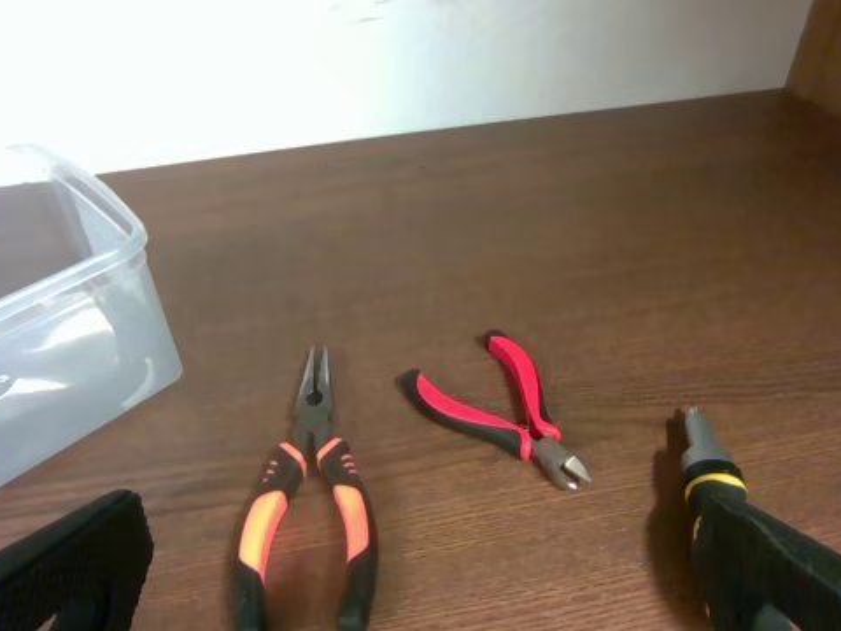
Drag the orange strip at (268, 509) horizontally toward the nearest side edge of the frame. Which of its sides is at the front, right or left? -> left
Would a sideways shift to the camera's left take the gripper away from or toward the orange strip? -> toward
